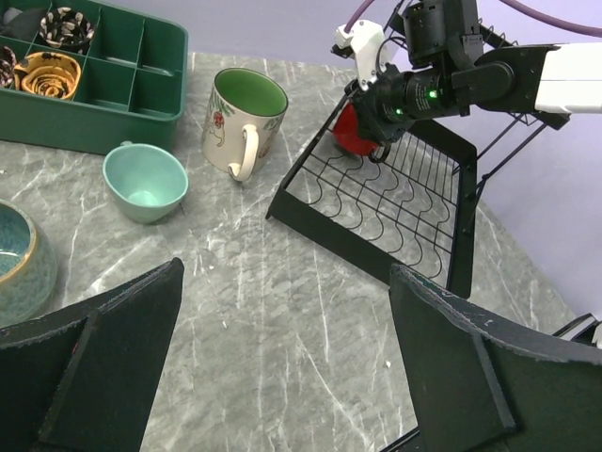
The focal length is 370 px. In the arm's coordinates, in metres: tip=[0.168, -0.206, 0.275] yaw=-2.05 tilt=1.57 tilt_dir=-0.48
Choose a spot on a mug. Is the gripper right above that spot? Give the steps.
Mug: at (235, 137)
Where the gripper would land: (182, 415)
Offset right in the picture ≈ -0.009 m (measured in the arm's xy plane; from this camera angle, the point appears right of the landing spot)
Offset up in the picture ≈ 0.320 m
Picture right, in the arm's axes = (cos(yaw), sin(yaw)) = (cos(-2.05), sin(-2.05)) = (-0.461, -0.887)
Picture up, in the arm's axes = (-sin(yaw), cos(yaw)) = (0.887, -0.461)
Move = offset right * picture right + offset up * picture up = -0.009 * (-0.461, -0.887) + 0.320 * (0.887, -0.461) = (0.288, -0.140) m
Target = tip + move = (0.168, -0.206) + (0.288, -0.140) = (0.456, -0.346) m
Length of the move = sqrt(0.288^2 + (-0.140)^2) = 0.320 m
Lined up (within 0.02 m)? 0.320 >= 0.02, so no
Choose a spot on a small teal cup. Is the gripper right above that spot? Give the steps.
Small teal cup: at (145, 178)
Where the gripper would land: (182, 415)
Offset right in the picture ≈ -0.101 m
Offset up in the picture ≈ 0.252 m
Picture right, in the arm's axes = (cos(yaw), sin(yaw)) = (cos(-2.05), sin(-2.05)) = (-0.461, -0.887)
Picture up, in the arm's axes = (-sin(yaw), cos(yaw)) = (0.887, -0.461)
Move = offset right * picture right + offset up * picture up = -0.101 * (-0.461, -0.887) + 0.252 * (0.887, -0.461) = (0.270, -0.027) m
Target = tip + move = (0.168, -0.206) + (0.270, -0.027) = (0.438, -0.233) m
Length of the move = sqrt(0.270^2 + (-0.027)^2) = 0.271 m
Lined up (within 0.02 m)? 0.271 >= 0.02, so no
